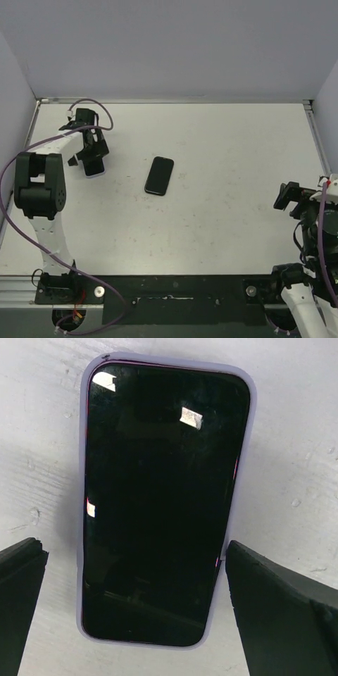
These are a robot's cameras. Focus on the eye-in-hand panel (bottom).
the phone @ (x=159, y=500) breadth - 7.2 centimeters.
physical length of the phone @ (x=159, y=500) - 15.0 centimeters.
